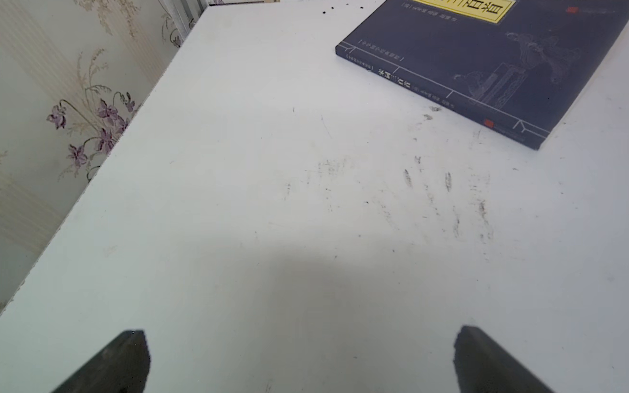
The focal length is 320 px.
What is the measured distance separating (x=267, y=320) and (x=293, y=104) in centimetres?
17.1

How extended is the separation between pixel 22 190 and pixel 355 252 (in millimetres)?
295

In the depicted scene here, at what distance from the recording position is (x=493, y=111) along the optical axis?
22.3cm

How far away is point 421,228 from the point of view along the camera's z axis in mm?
201

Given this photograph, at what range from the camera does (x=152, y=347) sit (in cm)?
18.8

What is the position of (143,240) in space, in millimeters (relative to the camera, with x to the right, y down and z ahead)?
(-122, 29, 228)

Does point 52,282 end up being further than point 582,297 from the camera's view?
Yes

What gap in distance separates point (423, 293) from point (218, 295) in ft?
0.389

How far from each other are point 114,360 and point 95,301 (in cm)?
15.7

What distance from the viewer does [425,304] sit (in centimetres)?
17.8

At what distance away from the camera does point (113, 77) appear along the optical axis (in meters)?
0.351

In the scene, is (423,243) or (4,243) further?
(4,243)

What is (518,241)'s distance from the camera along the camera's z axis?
189 millimetres

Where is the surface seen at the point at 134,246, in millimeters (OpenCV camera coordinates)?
(-128, 32, 228)

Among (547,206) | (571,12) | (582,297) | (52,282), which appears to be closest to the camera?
(582,297)

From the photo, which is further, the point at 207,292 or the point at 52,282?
the point at 52,282

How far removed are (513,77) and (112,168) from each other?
0.330 m

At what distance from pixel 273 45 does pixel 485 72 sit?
0.217 meters

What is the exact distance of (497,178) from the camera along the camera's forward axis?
0.694 feet

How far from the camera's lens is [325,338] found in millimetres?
177

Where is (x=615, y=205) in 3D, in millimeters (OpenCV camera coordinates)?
(173, 4, 192)

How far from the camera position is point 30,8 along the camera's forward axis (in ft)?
0.852

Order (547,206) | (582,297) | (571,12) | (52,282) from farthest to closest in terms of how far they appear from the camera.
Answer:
(571,12) > (52,282) > (547,206) > (582,297)
